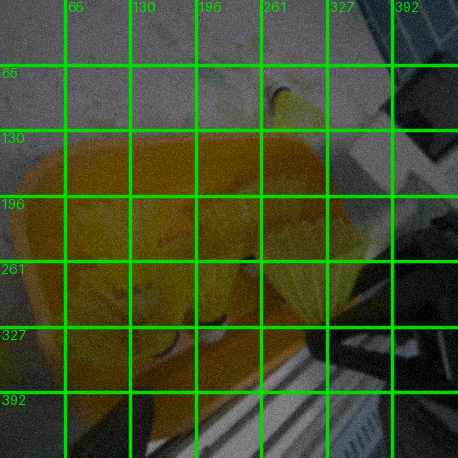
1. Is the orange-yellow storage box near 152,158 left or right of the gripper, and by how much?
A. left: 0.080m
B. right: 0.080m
A. left: 0.080m
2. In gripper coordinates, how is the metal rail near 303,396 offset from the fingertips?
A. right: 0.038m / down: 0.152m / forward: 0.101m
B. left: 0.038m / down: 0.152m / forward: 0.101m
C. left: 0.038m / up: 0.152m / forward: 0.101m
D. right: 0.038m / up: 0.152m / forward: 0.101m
A. right: 0.038m / down: 0.152m / forward: 0.101m
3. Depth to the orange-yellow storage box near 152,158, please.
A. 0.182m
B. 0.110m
A. 0.182m
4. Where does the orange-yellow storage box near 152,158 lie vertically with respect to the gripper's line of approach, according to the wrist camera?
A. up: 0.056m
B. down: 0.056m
A. up: 0.056m
